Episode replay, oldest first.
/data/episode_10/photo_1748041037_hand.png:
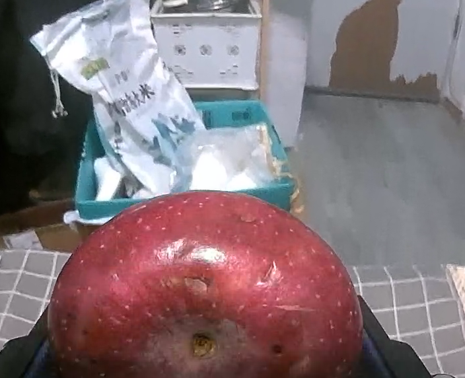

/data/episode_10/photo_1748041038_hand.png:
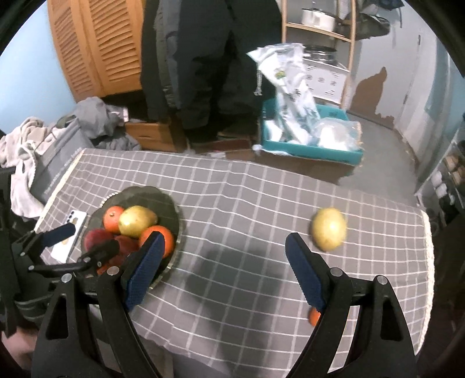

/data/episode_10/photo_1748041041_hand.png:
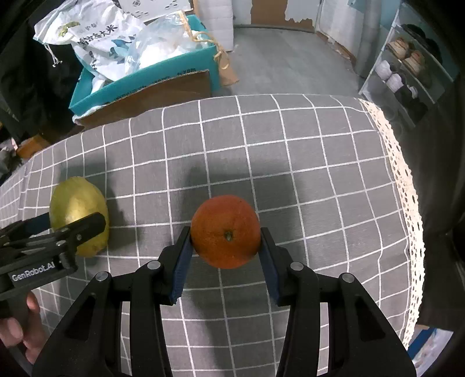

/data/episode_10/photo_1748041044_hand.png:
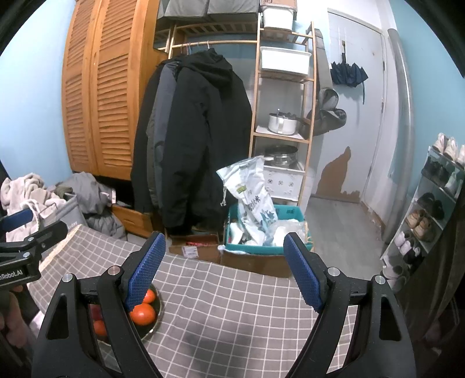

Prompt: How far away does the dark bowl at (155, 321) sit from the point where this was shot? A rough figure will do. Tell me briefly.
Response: Maybe 32 cm.

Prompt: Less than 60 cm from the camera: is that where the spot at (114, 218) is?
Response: no

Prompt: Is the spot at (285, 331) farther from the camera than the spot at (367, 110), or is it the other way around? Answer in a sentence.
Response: The spot at (367, 110) is the farther one.

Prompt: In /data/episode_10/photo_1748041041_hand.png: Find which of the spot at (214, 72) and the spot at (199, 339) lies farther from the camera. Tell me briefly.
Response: Probably the spot at (214, 72).

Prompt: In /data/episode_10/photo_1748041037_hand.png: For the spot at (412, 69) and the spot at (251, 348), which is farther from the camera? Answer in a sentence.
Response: I think the spot at (412, 69).

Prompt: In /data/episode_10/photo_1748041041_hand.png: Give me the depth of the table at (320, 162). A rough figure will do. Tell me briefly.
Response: 16 cm, roughly.

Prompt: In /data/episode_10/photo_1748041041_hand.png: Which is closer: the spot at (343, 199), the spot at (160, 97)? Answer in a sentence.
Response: The spot at (343, 199) is closer.

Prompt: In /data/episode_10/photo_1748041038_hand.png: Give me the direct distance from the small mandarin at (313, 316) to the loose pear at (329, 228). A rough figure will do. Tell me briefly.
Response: Close to 15 cm.

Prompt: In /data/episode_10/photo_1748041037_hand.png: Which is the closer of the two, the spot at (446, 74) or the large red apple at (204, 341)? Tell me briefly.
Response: The large red apple at (204, 341), I think.

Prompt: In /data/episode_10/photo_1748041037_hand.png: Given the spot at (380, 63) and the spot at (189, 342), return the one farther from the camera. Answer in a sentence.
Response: That would be the spot at (380, 63).

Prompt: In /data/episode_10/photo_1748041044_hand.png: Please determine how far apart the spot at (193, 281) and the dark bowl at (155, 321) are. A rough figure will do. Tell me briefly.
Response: About 17 cm.

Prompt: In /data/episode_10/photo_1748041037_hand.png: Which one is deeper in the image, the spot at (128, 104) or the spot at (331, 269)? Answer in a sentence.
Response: The spot at (128, 104) lies farther out.

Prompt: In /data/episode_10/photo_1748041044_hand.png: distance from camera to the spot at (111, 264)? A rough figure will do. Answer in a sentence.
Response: The spot at (111, 264) sits about 48 cm away.

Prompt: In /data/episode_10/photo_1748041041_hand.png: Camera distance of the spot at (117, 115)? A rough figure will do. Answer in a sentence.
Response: The spot at (117, 115) sits about 34 cm away.

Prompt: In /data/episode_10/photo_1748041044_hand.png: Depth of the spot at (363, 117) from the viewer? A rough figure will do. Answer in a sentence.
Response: It's roughly 123 cm from the lens.

